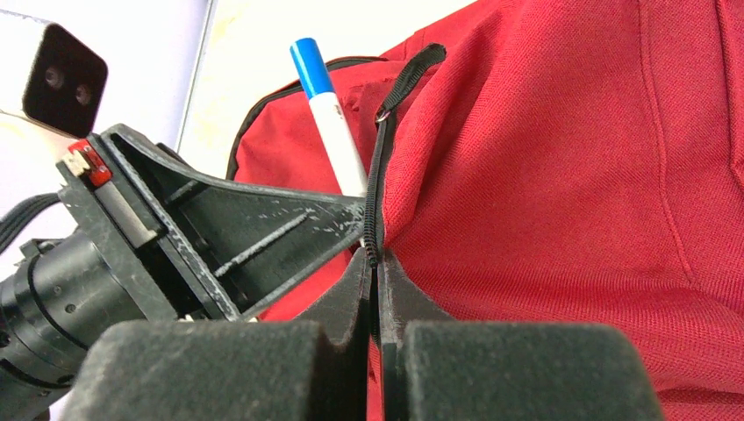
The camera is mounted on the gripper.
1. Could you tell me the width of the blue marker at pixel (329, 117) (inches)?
Around 0.6 in across.
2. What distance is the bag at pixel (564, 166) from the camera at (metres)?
It's roughly 0.182 m from the lens.
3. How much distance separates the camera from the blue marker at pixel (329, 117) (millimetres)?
The depth is 187 mm.
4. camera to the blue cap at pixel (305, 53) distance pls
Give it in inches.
Roughly 7.4 in from the viewpoint.
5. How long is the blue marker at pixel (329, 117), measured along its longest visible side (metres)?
I'd guess 0.084 m.
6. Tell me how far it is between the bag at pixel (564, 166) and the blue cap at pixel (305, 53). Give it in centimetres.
Around 13.8 cm, point to point.
